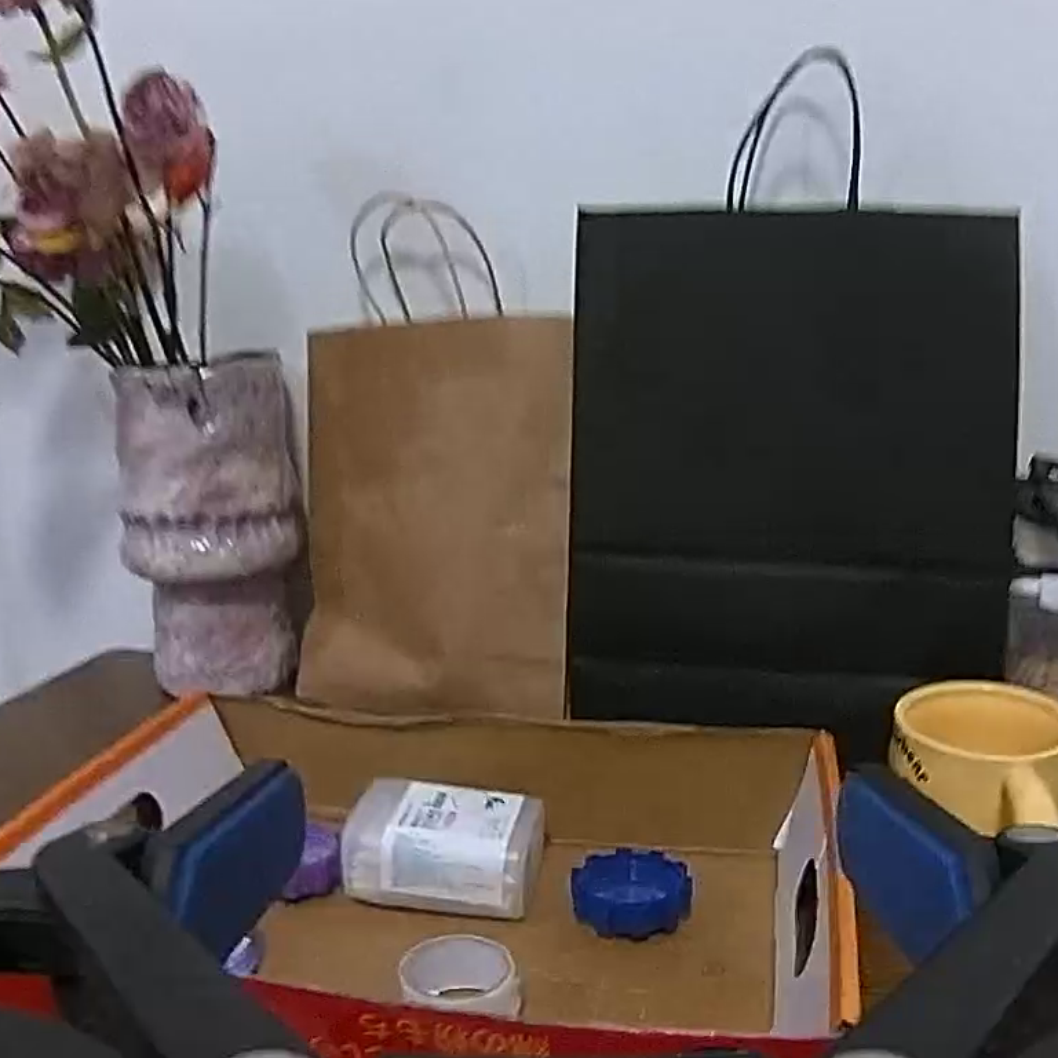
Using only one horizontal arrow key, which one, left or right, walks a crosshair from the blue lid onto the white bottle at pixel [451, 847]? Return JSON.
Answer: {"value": "left"}
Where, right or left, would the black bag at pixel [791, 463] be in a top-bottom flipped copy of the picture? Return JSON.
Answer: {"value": "right"}
